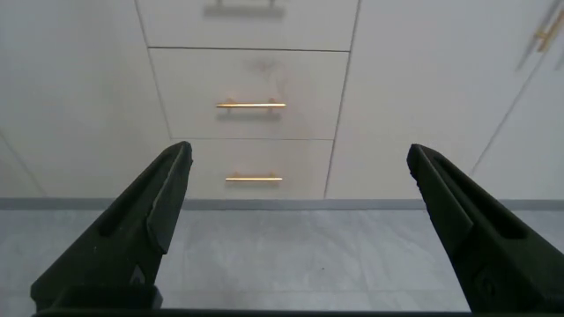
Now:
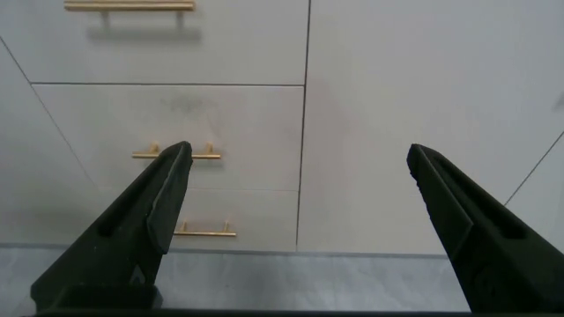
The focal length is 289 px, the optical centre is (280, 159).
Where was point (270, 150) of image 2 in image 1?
[316, 102]
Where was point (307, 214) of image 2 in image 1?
[336, 160]
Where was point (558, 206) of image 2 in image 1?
[516, 148]
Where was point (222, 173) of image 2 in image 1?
[277, 124]
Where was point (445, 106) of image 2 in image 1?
[440, 66]
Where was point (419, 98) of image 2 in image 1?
[423, 59]
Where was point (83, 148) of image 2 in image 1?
[172, 103]
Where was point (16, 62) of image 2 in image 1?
[145, 31]
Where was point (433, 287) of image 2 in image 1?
[429, 224]
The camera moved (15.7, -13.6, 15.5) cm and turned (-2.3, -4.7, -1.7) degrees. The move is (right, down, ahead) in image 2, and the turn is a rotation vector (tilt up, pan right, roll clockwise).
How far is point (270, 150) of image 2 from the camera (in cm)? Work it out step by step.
In image 1: (316, 102)
Lens distortion: small
Without the rotation = (316, 102) rotated by (2.3, 4.7, 1.7) degrees = (343, 90)
Shift in x = 343 − 270 = 73 px
Pixels from centre = 343 − 280 = 63 px
Depth = (focal length × move right − pixels from centre × move ahead) / shift = (289 × 15.7 − 63 × 15.5) / 73 = (4537.3 − 976.5) / 73 = 3560.8 / 73 = 48.8 cm
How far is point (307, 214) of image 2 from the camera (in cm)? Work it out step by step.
In image 1: (336, 160)
Lens distortion: small
Without the rotation = (336, 160) rotated by (2.3, 4.7, 1.7) degrees = (361, 150)
Shift in y = 150 − 214 = -64 px
Pixels from centre = 150 − 159 = -9 px
Depth = (focal length × move down − pixels from centre × move ahead) / shift = (289 × (-13.6) − (-9) × 15.5) / (-64) = (-3930.4 − (-139.5)) / (-64) = -3790.9 / (-64) = 59.2 cm
